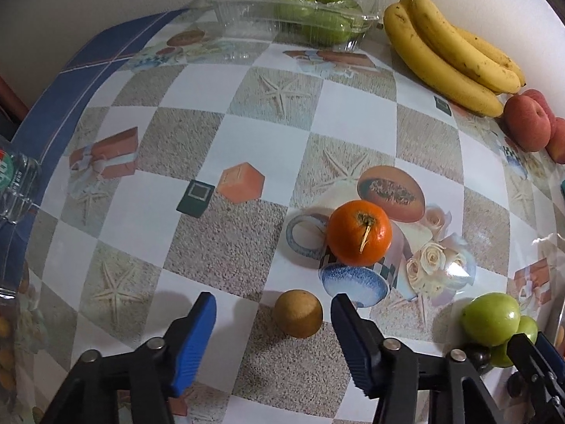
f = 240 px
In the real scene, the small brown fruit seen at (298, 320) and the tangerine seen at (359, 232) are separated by 53 millimeters, point to point.
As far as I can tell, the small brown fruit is 113 millimeters from the camera.
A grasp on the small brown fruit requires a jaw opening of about 26 millimeters.
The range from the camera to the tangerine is 114 millimeters.
